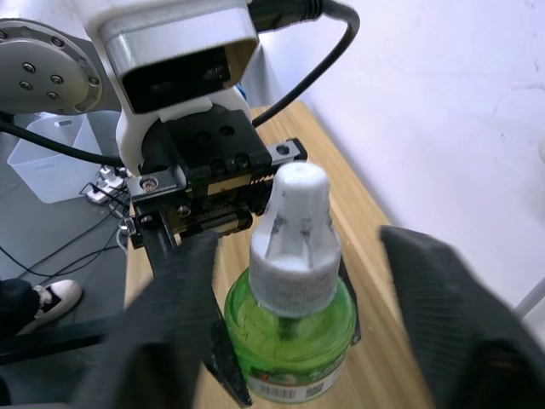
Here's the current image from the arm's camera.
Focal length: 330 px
[request] Which object lies further away from the lens, point [269, 358] or point [241, 199]?
[reply] I think point [241, 199].
[request] Is point [336, 265] less than 200 mm from the camera?
[reply] yes
[request] Between point [352, 226] and point [455, 49], which is further from where the shot was taken?
[reply] The farther one is point [352, 226].
